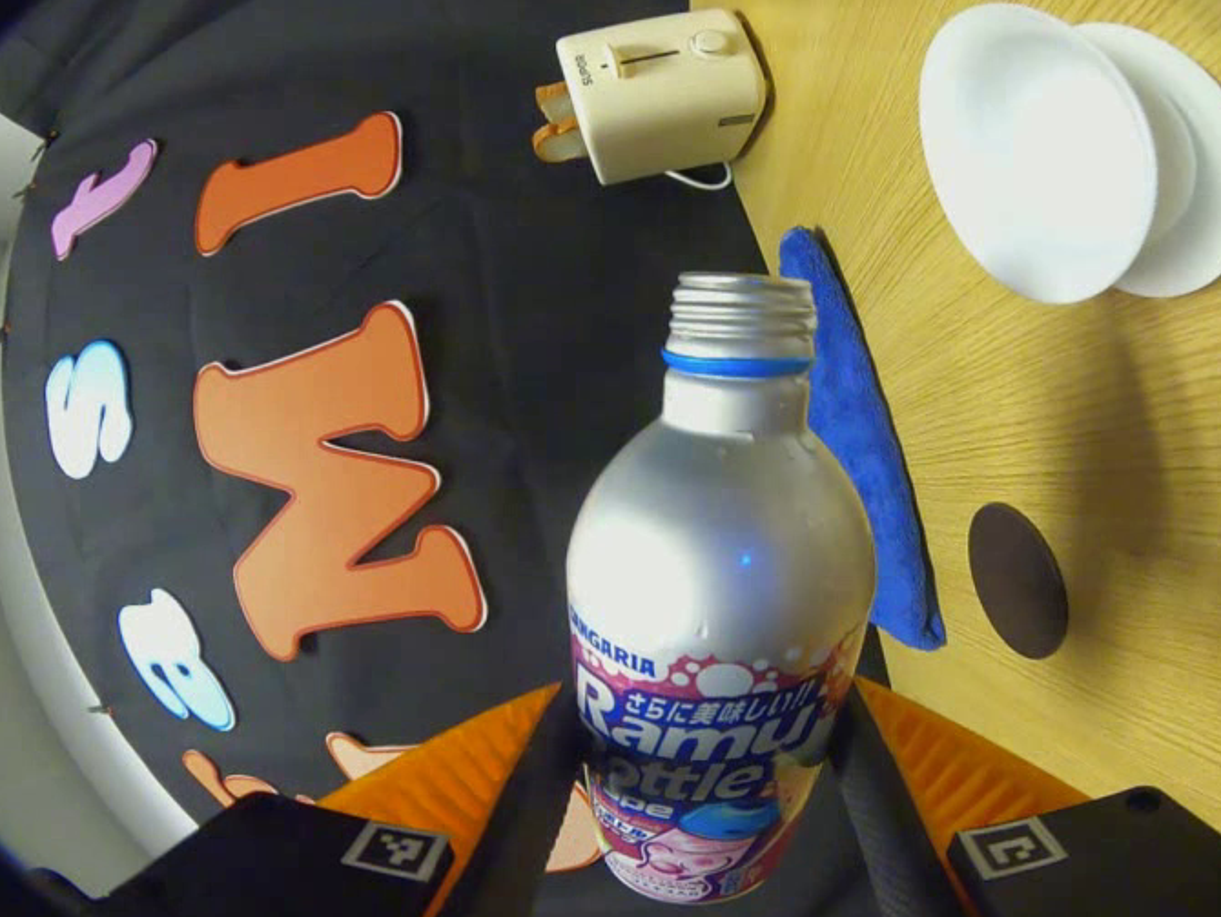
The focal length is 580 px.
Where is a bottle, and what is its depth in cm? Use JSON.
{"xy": [720, 566], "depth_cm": 8.7}
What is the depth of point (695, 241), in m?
0.560
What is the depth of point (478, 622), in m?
0.468
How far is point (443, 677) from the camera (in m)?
0.467
